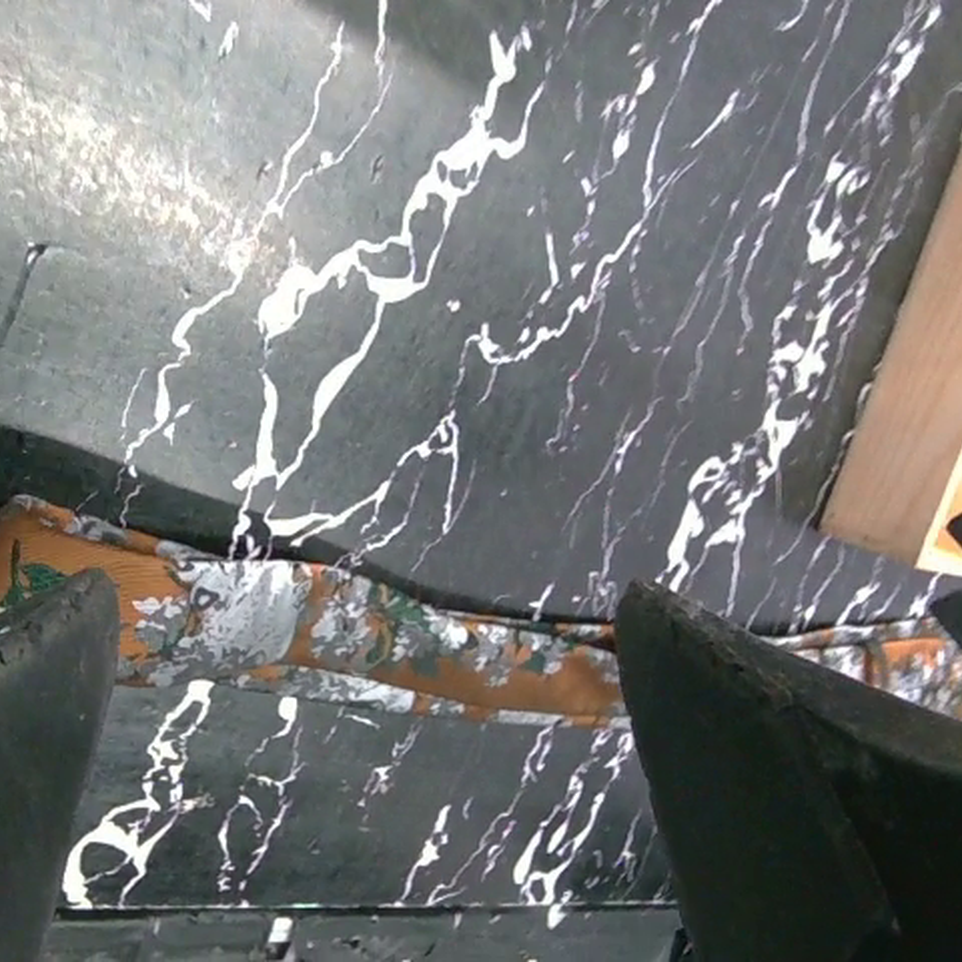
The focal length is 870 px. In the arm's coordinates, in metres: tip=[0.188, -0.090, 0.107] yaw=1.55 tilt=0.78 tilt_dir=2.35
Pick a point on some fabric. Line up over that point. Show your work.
Fabric: pixel (295, 630)
Spot straight below the gripper: (157, 452)
Offset right in the image: about 0.031 m
Offset up in the image: about -0.055 m
Image right, in the arm's axes = (cos(yaw), sin(yaw)) = (cos(1.55), sin(1.55)) = (0.021, 1.000)
Image up, in the arm's axes = (-sin(yaw), cos(yaw)) = (-1.000, 0.021)
Move = offset right * image right + offset up * image up = 0.031 * (0.021, 1.000) + (-0.055) * (-1.000, 0.021) = (0.056, 0.030) m
Target = tip + move = (0.188, -0.090) + (0.056, 0.030) = (0.244, -0.060) m
Length of the move = sqrt(0.056^2 + 0.030^2) = 0.064 m
Lined up before the move (within 0.02 m)? 0.064 >= 0.02, so no
